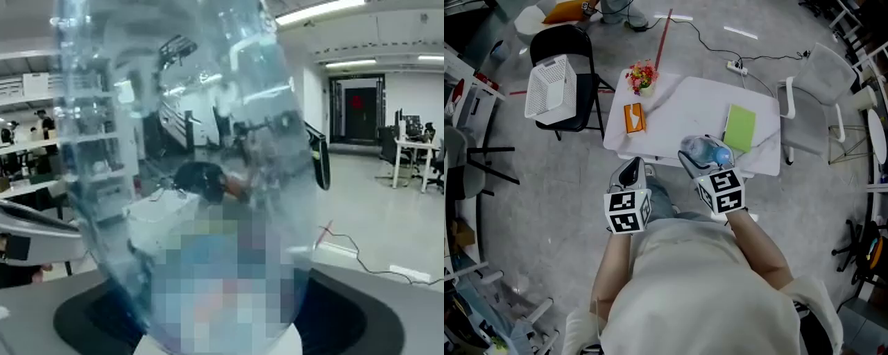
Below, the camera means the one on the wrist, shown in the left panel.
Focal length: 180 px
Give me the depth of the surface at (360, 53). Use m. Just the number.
3.30
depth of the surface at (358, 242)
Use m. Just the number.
1.37
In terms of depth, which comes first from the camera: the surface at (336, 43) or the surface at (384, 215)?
surface at (384, 215)
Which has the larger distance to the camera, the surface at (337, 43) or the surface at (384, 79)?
surface at (384, 79)
